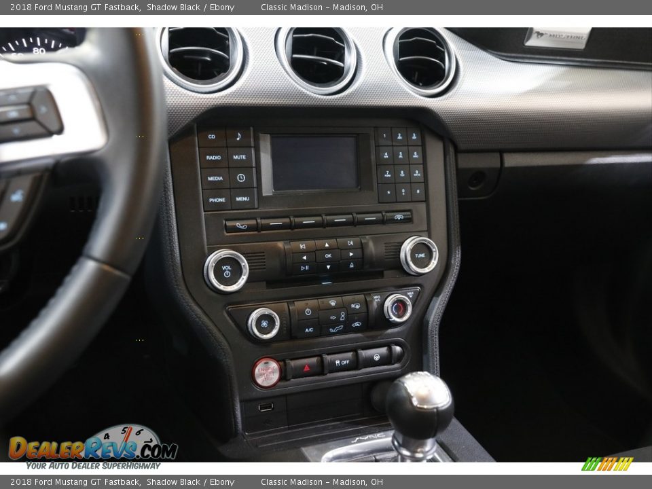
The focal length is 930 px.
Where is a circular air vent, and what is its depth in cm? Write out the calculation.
Pixel: (202, 56)
Edge pixels: (161, 51), (242, 62)
Apparent size = √((242 − 161)² + (62 − 51)²) = 82 px
Actual size ≈ 8.5 cm
Distance from the camera = focal length × actual size ÷ apparent size = 930 × 8.5 ÷ 82 = 96.4 cm
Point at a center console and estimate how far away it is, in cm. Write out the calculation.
Pixel: (311, 255)
Edge pixels: (303, 119), (324, 418)
Apparent size = √((324 − 303)² + (418 − 119)²) = 300 px
Actual size ≈ 32.7 cm
Distance from the camera = focal length × actual size ÷ apparent size = 930 × 32.7 ÷ 300 = 101.4 cm
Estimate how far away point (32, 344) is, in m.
0.712
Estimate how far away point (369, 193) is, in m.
1.038
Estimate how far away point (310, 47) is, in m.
1.018
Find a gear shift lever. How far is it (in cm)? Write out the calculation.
Pixel: (418, 414)
Edge pixels: (413, 461), (423, 371)
Apparent size = √((423 − 413)² + (461 − 371)²) = 91 px
Actual size ≈ 8.6 cm
Distance from the camera = focal length × actual size ÷ apparent size = 930 × 8.6 ÷ 91 = 87.9 cm
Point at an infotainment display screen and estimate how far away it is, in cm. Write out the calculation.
Pixel: (314, 162)
Edge pixels: (271, 161), (357, 163)
Apparent size = √((357 − 271)² + (163 − 161)²) = 86 px
Actual size ≈ 9.5 cm
Distance from the camera = focal length × actual size ÷ apparent size = 930 × 9.5 ÷ 86 = 102.7 cm
